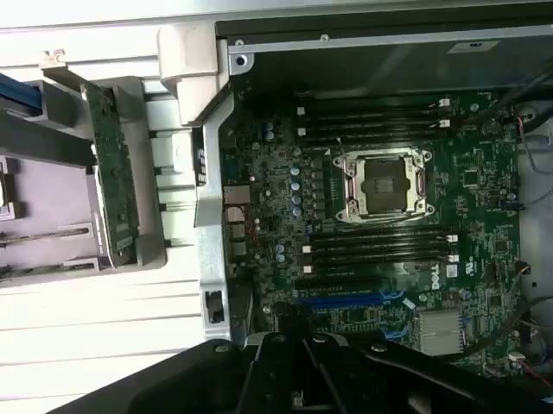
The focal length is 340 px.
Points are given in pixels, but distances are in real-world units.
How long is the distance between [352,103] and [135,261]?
0.270m

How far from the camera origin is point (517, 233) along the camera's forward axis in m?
0.358

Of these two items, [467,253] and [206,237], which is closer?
[206,237]

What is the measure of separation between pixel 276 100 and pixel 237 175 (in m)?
0.085

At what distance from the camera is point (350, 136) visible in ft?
1.147

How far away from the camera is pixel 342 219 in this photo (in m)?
0.354

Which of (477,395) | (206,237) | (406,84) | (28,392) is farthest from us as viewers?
(28,392)

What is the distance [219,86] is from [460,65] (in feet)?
0.684

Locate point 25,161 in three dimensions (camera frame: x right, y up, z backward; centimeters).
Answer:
(-26.4, 5.2, -35.5)

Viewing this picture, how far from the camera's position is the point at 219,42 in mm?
199

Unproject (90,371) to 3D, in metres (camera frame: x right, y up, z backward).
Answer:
(-0.206, -0.179, -0.375)

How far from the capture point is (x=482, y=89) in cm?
34.9

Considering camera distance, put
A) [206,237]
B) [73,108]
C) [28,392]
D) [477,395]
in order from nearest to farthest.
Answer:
[477,395] → [206,237] → [73,108] → [28,392]

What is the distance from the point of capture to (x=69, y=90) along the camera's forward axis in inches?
13.95

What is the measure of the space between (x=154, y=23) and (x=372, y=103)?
247 mm

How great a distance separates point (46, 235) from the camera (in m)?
0.355

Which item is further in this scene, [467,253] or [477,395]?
[467,253]

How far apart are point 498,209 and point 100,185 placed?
39.1 centimetres

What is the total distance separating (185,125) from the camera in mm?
209

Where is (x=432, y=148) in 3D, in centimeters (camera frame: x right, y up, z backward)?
(16.4, 6.5, -35.3)

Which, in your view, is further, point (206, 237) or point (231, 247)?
point (231, 247)

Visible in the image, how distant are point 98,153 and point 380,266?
29.0 cm

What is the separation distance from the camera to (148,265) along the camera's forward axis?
362mm
